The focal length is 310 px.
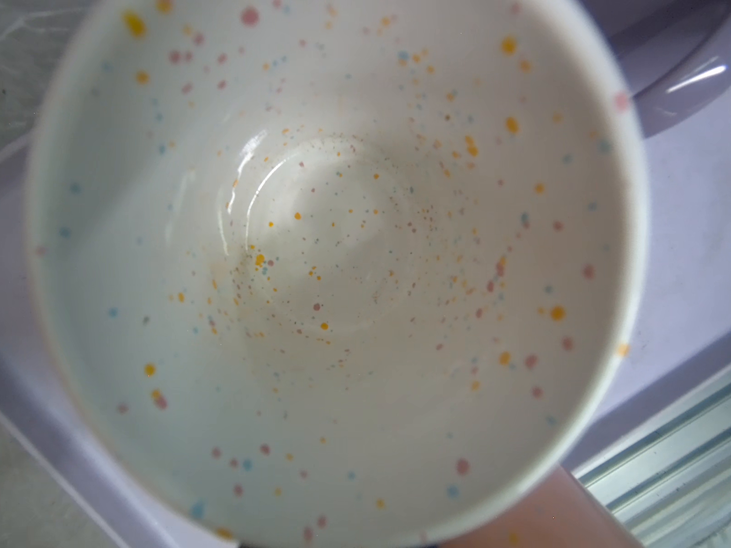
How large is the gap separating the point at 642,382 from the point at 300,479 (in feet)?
0.73

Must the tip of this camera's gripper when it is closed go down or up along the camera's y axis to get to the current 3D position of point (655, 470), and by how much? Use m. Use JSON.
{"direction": "down", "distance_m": 0.069}

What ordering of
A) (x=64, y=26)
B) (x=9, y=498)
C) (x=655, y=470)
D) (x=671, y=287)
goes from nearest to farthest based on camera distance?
(x=64, y=26)
(x=9, y=498)
(x=671, y=287)
(x=655, y=470)

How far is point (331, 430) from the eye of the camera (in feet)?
0.24

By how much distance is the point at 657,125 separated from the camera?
9.6 cm

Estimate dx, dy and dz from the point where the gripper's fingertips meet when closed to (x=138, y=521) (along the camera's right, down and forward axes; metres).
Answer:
(-0.107, 0.069, 0.055)

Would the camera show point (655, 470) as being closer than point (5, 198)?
No

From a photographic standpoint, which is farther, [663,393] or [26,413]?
[663,393]

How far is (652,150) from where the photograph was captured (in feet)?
0.56

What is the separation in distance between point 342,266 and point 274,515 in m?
0.09

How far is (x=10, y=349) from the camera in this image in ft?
0.41

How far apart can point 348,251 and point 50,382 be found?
0.495ft

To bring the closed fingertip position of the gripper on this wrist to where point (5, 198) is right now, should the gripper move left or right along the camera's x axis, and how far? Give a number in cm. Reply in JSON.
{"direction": "left", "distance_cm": 14.0}

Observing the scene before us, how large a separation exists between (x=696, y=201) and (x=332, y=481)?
0.755ft

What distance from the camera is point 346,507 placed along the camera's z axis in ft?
0.19

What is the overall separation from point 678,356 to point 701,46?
178mm

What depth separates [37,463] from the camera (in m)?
0.14

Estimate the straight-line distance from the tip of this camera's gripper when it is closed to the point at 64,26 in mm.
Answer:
182

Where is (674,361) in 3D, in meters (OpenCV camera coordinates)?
(0.179, 0.048, 0.199)

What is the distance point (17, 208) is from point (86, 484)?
12.3 centimetres

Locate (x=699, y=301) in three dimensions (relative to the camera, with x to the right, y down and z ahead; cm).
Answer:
(18.9, 1.4, 19.4)

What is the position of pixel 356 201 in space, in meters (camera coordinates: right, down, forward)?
(-0.004, -0.028, 0.124)

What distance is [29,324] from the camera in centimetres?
12.5

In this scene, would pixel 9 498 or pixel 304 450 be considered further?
pixel 9 498

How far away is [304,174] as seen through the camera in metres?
0.12

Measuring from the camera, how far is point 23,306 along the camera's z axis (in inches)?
4.84

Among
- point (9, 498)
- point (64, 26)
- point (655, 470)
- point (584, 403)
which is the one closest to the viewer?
point (584, 403)
